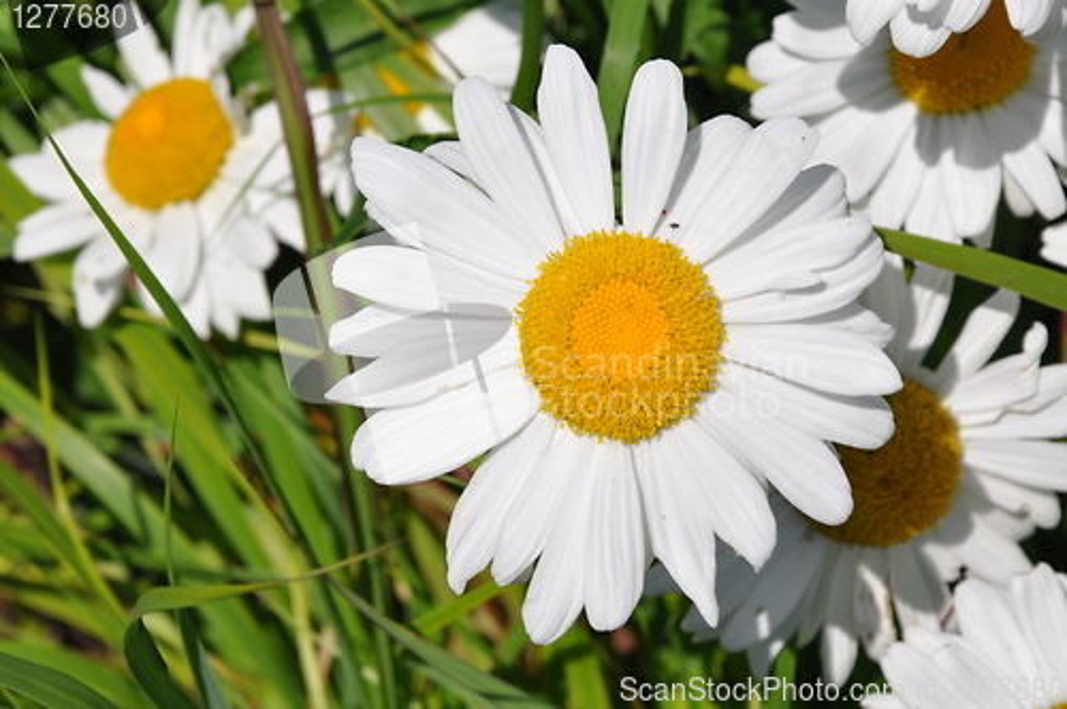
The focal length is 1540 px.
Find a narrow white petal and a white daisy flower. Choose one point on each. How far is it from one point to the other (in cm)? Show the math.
Narrow white petal: pixel (577, 137), depth ≈ 13.3 cm
White daisy flower: pixel (615, 336), depth ≈ 13.2 cm
Gap across the image ≈ 1.8 cm
Depth gap = 13.3 - 13.2 = 0.1 cm
Distance = sqrt(gap across the image^2 + depth gap^2) = sqrt(1.8^2 + 0.1^2) = 1.8 cm
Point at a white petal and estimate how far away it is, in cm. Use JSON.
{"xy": [562, 562], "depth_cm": 13.2}
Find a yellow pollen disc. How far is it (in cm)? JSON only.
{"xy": [619, 336], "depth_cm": 13.2}
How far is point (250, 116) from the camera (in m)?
0.19
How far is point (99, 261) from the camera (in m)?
0.19
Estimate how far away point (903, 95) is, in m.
0.16
